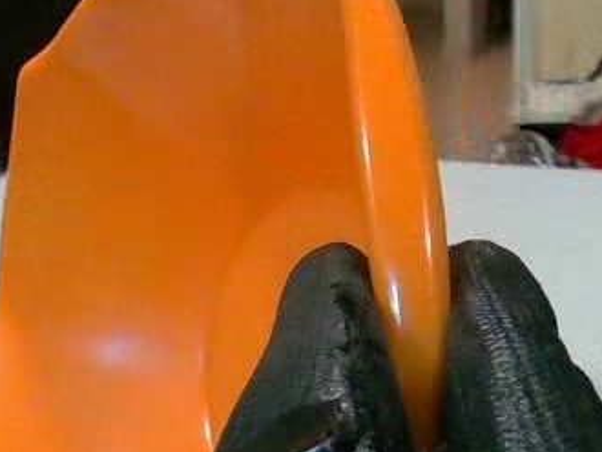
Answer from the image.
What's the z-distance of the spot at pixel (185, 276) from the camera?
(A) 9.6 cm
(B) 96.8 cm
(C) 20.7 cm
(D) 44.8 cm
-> C
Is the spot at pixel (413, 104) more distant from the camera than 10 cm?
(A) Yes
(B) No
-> B
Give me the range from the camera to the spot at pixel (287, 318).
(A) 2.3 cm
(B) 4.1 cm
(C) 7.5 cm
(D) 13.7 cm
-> C
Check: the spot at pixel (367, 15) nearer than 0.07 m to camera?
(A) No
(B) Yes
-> A
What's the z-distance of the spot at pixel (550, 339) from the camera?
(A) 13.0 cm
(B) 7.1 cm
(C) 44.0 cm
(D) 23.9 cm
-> B
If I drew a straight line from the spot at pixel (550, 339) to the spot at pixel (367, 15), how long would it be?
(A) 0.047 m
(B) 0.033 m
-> A
